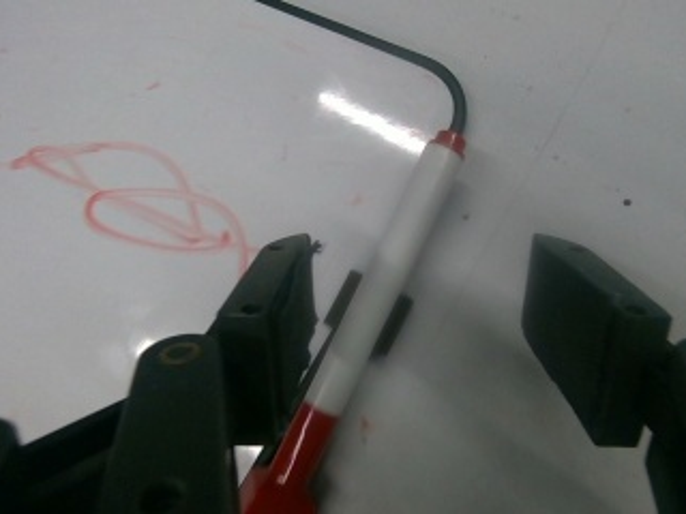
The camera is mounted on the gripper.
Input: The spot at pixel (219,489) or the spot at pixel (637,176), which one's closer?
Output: the spot at pixel (219,489)
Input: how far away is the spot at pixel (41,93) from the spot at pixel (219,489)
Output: 173 millimetres
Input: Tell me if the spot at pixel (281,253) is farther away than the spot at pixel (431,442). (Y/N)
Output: N
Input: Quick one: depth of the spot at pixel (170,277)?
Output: 141 millimetres
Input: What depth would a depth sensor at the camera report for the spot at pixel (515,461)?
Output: 111 millimetres
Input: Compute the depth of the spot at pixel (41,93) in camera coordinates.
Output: 171 millimetres
